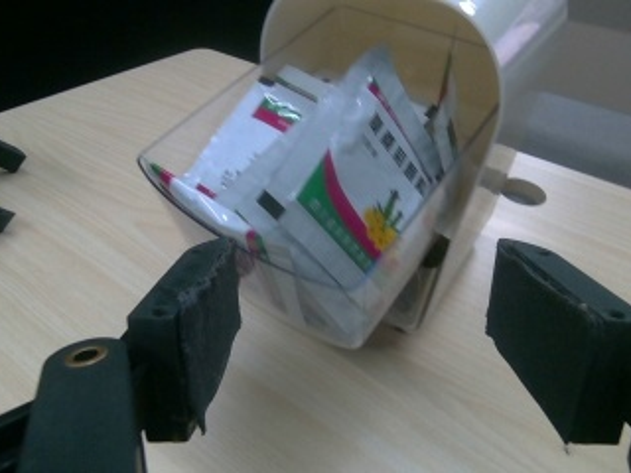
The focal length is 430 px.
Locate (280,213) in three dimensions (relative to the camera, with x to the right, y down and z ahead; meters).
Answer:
(-0.011, -0.008, 0.142)

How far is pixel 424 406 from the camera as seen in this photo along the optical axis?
261 mm

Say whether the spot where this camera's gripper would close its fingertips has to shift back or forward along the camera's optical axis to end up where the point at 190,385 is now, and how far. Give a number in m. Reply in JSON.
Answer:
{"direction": "back", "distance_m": 0.040}

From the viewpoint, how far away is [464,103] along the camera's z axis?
0.20 m

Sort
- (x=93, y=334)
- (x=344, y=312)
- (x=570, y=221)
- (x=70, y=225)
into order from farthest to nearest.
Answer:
(x=570, y=221)
(x=70, y=225)
(x=93, y=334)
(x=344, y=312)

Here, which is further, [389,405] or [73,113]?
[73,113]

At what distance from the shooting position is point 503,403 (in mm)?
265

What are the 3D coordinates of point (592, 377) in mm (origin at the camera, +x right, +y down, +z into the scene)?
(45, 23, 68)

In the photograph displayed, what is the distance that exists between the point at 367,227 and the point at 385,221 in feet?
0.03

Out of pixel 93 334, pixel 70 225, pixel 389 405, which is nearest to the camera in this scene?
pixel 389 405

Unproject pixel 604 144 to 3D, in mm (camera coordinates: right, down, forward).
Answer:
(1165, -370, 1691)

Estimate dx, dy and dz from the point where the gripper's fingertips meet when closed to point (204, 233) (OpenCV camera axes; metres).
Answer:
(-0.056, -0.008, 0.061)

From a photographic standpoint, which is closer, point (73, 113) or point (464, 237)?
point (464, 237)

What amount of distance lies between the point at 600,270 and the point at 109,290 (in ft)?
1.29

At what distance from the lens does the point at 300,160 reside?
0.15 meters

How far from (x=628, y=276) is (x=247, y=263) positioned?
1.135 feet

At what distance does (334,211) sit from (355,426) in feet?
0.51

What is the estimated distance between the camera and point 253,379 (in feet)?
0.89

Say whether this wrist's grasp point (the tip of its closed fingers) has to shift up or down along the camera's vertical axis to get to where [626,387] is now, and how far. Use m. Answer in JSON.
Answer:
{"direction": "down", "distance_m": 0.018}

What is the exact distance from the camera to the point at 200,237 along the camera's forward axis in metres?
0.18

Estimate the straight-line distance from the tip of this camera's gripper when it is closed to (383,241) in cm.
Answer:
6.2

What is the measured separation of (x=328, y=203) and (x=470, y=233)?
0.561ft

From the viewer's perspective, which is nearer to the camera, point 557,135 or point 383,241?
point 383,241

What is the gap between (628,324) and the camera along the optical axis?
0.07m

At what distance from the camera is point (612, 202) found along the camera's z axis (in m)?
0.43

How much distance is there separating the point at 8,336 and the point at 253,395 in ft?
0.55

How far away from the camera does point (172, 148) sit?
0.20 meters
